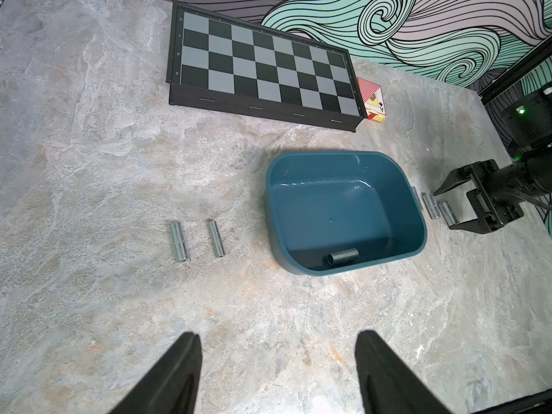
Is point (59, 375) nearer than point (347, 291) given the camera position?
Yes

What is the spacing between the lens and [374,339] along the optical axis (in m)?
0.083

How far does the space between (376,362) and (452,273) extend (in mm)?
441

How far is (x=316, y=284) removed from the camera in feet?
1.089

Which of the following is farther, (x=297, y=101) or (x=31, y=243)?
(x=297, y=101)

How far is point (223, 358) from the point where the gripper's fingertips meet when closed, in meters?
0.217

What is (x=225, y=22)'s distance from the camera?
42.9 centimetres

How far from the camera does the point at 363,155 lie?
37.1 cm

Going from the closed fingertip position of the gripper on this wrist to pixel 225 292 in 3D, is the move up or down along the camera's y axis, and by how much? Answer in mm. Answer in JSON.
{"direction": "down", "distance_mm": 50}

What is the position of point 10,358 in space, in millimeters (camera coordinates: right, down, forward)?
(-249, 133, 219)

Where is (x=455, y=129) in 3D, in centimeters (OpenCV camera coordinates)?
(46.5, -18.8, 59.5)

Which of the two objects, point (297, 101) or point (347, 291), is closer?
point (347, 291)

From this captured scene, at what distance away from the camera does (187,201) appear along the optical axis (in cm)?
32.2

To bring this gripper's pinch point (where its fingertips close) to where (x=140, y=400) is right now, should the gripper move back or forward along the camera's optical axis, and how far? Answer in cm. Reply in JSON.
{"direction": "back", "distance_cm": 3.4}

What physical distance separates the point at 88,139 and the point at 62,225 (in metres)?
0.113

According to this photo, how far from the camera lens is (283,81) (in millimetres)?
413

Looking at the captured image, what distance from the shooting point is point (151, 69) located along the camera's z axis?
0.386 m

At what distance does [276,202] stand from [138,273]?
0.199 metres

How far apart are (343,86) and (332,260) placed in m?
0.323

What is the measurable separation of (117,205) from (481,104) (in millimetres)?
963

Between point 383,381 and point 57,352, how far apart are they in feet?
1.006

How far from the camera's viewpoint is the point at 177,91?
0.355 metres

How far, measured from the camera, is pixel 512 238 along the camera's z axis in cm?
49.4

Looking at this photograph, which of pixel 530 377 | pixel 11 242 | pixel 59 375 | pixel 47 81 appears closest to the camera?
pixel 59 375

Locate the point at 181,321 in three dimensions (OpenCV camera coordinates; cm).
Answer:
(-11.0, 12.4, 26.9)

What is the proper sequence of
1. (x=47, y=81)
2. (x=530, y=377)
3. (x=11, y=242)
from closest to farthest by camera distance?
1. (x=11, y=242)
2. (x=47, y=81)
3. (x=530, y=377)

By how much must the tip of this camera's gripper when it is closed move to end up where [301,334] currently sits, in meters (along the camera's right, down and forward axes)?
(0.032, 0.105, 0.207)
